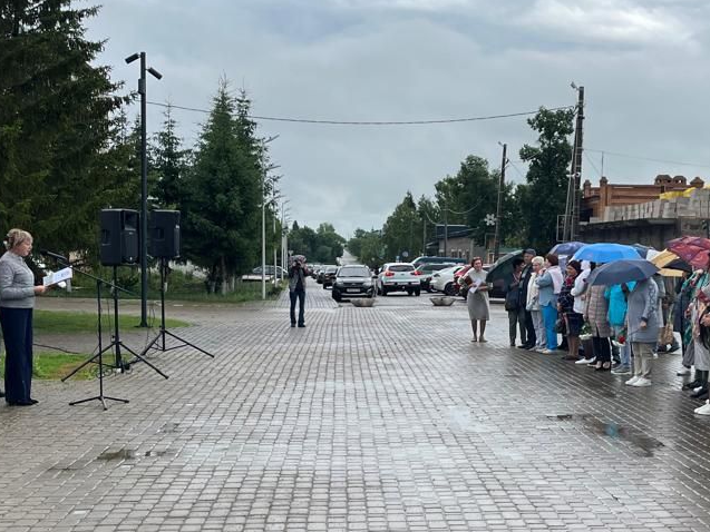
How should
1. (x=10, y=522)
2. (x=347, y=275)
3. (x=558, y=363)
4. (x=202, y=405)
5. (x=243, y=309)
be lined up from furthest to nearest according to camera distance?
(x=347, y=275), (x=243, y=309), (x=558, y=363), (x=202, y=405), (x=10, y=522)

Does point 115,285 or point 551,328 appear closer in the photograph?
point 115,285

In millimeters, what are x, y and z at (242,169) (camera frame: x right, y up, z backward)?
(-4842, 4183, -47907)

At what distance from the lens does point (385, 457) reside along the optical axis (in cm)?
980

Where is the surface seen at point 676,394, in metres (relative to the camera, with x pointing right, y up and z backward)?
(4.36, -1.75, -14.02)

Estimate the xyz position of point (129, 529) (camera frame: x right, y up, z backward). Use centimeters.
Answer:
(-150, -177, -727)

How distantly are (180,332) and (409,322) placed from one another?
7.90 meters

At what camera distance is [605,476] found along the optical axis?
8801mm

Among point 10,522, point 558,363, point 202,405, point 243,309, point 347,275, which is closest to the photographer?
point 10,522

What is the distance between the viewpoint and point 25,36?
24.6m

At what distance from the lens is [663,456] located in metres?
9.67

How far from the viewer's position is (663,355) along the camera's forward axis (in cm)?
1975

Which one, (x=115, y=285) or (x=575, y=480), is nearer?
(x=575, y=480)

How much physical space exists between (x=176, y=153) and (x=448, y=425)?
3981cm

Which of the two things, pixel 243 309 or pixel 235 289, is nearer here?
pixel 243 309

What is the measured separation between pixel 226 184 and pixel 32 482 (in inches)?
1544

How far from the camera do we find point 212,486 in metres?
8.60

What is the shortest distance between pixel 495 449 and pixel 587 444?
973mm

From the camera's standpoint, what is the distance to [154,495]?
8.30 m

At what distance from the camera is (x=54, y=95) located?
2475 cm

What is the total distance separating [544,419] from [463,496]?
418 cm

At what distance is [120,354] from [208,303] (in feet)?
86.2

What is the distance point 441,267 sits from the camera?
201 ft
